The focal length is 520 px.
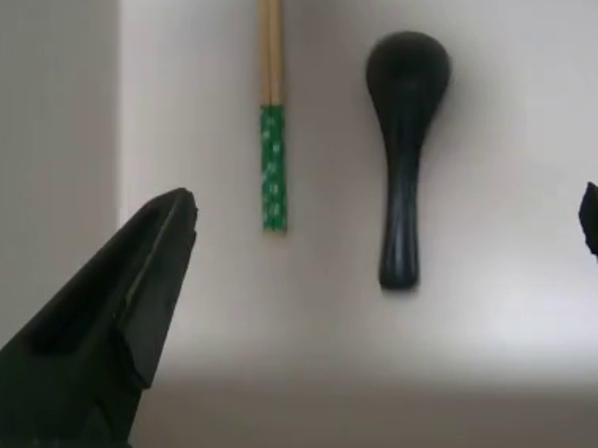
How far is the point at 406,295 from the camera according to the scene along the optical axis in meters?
0.306

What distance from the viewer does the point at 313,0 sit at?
318 millimetres

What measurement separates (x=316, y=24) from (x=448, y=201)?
5.41 inches

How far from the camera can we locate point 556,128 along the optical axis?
0.289 meters

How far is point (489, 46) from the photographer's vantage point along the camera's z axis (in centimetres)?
29.7

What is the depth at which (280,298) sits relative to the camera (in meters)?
0.326

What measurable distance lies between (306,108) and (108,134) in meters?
0.123

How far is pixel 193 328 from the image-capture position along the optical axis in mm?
333

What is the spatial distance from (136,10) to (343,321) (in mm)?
229

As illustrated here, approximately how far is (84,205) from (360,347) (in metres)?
0.182

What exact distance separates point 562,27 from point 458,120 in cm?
8.1

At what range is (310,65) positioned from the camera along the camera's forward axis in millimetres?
321

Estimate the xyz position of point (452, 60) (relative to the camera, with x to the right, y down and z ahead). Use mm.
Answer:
(93, -99, 302)

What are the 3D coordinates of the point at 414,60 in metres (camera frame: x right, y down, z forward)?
(0.067, -0.095, 0.290)

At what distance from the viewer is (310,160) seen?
12.78 inches

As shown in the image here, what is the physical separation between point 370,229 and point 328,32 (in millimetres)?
126

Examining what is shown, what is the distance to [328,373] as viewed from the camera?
1.034 feet

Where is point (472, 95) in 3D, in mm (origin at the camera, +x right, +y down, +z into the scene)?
(106, -78, 301)
